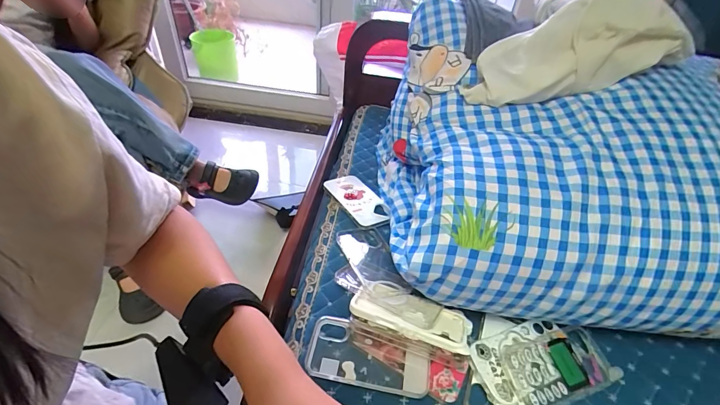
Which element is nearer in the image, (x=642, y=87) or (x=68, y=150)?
(x=68, y=150)

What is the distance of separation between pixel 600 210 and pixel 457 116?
0.23 meters

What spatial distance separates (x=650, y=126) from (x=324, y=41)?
916 millimetres

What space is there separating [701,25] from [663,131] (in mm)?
852

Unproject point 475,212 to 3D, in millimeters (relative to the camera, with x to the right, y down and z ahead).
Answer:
(129, 11, 396)

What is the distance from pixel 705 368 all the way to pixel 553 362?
8.82 inches

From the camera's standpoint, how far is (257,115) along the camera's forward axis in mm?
1672

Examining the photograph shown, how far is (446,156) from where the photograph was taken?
0.46m

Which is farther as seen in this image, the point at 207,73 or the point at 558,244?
the point at 207,73

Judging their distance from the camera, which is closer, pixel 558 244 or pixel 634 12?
pixel 558 244

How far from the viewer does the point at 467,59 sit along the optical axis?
55.7 cm

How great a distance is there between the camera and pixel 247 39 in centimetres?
212.0

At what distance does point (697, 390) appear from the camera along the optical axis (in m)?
0.45

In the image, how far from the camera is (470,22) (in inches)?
24.22

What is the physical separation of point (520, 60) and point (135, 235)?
526mm

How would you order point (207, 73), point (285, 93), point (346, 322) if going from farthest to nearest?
1. point (207, 73)
2. point (285, 93)
3. point (346, 322)

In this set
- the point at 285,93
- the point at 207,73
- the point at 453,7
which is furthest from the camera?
the point at 207,73

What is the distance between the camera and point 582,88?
52.2 centimetres

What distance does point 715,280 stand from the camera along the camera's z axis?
0.41 metres

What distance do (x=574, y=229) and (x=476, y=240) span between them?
0.12 metres

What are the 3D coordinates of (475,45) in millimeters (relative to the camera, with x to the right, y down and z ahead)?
(190, -258, 577)

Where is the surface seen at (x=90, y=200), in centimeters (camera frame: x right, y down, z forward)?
(-16.4, -0.1, 21.5)

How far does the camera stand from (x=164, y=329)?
2.957ft
